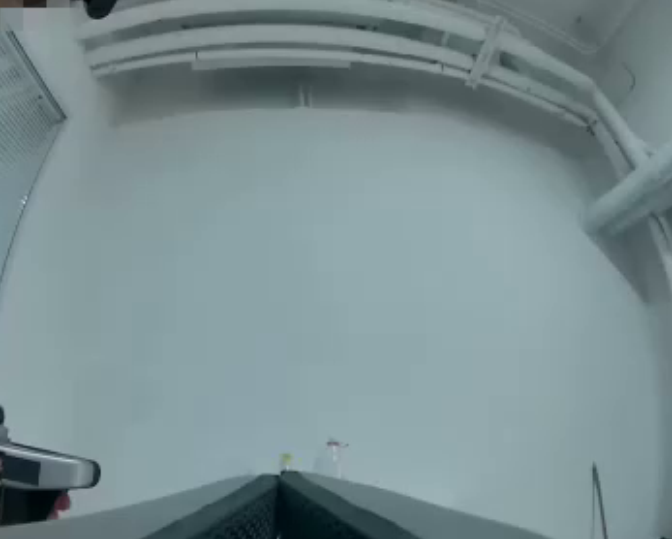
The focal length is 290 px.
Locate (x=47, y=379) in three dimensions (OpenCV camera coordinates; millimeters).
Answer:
(-1050, 359, 700)

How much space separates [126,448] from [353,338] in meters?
0.92

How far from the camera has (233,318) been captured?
3.322 ft

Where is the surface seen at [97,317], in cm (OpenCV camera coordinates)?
(-92.6, 15.2, 90.1)

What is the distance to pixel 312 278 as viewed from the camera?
114.6 centimetres

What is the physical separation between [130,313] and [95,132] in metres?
1.11

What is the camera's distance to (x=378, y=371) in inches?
40.25

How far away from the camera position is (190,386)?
0.87m

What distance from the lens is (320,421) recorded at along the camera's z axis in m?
0.90

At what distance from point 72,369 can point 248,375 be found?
707 mm

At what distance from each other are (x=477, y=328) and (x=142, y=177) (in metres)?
1.69

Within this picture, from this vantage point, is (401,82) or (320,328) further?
(401,82)

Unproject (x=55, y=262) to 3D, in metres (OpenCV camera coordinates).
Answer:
(-1.188, -0.088, 0.922)

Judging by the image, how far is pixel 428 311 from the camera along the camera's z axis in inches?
46.07

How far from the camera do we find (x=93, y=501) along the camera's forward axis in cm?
59.3

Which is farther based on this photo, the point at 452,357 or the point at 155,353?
the point at 452,357

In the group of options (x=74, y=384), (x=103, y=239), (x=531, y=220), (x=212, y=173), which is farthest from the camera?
(x=531, y=220)

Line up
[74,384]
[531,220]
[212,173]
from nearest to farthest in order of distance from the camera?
[74,384] → [212,173] → [531,220]

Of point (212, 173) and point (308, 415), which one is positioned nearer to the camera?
point (308, 415)

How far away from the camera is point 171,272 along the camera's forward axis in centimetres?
104.8

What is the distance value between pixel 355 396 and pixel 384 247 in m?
0.63

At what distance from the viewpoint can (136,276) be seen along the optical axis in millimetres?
1011

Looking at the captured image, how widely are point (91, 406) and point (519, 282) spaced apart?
1.91m
